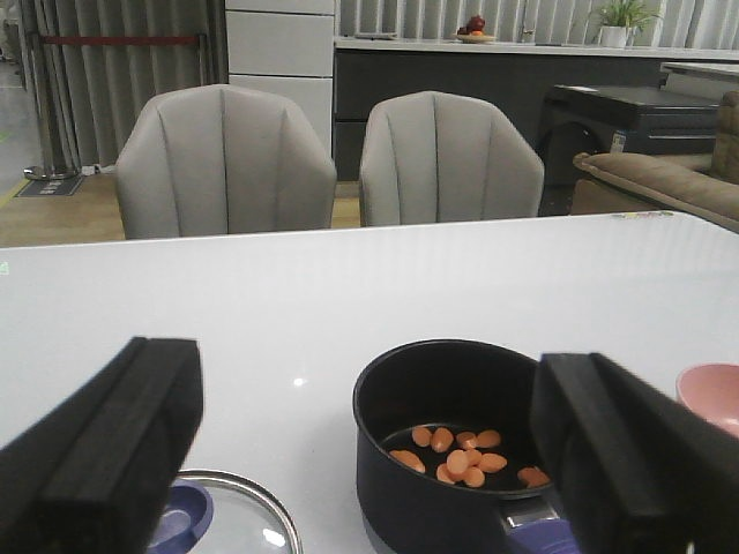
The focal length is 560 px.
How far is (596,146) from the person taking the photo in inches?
76.27

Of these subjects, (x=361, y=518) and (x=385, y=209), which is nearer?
(x=361, y=518)

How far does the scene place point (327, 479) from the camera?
44.4 centimetres

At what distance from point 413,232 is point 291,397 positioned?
48.1cm

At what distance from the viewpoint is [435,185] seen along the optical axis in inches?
55.23

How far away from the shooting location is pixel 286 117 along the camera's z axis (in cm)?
128.2

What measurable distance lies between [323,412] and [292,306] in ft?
0.681

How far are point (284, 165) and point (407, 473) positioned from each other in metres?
1.008

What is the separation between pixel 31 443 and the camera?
76mm

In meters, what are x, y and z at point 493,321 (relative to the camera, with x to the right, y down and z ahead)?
(0.150, 0.086, 0.691)

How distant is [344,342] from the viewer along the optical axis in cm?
63.1

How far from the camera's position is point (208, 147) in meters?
1.260

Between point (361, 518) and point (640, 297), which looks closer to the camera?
point (361, 518)

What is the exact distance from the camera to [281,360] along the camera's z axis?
0.592m

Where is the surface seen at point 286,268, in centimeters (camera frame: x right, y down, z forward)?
(-11.9, 2.4, 80.2)

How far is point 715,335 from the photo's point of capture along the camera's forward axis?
2.244 feet

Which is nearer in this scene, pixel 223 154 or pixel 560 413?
pixel 560 413

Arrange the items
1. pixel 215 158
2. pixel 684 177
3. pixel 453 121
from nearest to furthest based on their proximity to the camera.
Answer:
pixel 215 158 → pixel 453 121 → pixel 684 177

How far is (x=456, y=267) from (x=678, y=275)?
1.071 feet

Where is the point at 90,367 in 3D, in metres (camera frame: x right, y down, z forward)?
(-0.279, 0.116, 0.568)

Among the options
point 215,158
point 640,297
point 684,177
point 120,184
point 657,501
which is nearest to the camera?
point 657,501

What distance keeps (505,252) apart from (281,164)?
23.47 inches

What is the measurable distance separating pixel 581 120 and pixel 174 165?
1442 millimetres
